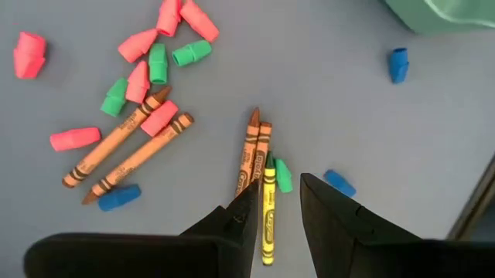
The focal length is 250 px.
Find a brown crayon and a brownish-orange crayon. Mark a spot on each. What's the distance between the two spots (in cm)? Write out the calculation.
Brown crayon: pixel (253, 127), depth ≈ 17.1 cm
Brownish-orange crayon: pixel (91, 161), depth ≈ 16.0 cm
Difference across the image ≈ 10.7 cm
Depth difference = 17.1 - 16.0 = 1.1 cm
Total distance = √(difference across the image² + depth difference²) = √(10.7² + 1.1²) = 10.8 cm
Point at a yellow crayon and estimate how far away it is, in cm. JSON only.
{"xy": [268, 178], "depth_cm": 17.9}
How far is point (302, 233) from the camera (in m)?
0.212
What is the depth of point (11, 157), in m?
0.160
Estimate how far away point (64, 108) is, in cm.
15.8
